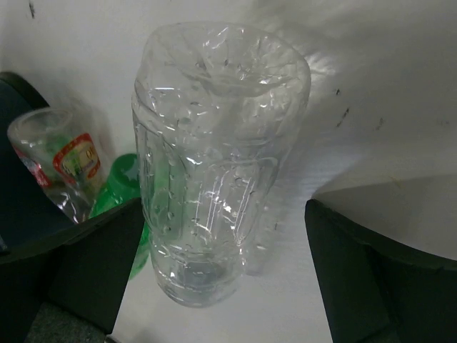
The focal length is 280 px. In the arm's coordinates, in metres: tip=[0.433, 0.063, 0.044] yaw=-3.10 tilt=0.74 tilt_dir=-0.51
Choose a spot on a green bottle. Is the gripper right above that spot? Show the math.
Green bottle: pixel (121, 187)
Where the gripper would land: (223, 205)
Error right in the image ≈ -0.069 m
Error up in the image ≈ -0.007 m (measured parallel to the ground, though from here the point appears above the landing spot)
Image right, in the arm's axes = (cos(yaw), sin(yaw)) = (cos(-3.10), sin(-3.10)) = (-0.999, -0.042)
Image up, in the arm's axes = (-sin(yaw), cos(yaw)) = (0.042, -0.999)
Move = error right × image right + error up × image up = -0.069 × (-0.999, -0.042) + (-0.007) × (0.042, -0.999) = (0.069, 0.010) m
New position = tip + move = (0.433, 0.063) + (0.069, 0.010) = (0.502, 0.073) m
Length of the move = √(0.069² + 0.010²) = 0.070 m
Lined up (within 0.02 m)? 0.070 ≥ 0.02, so no
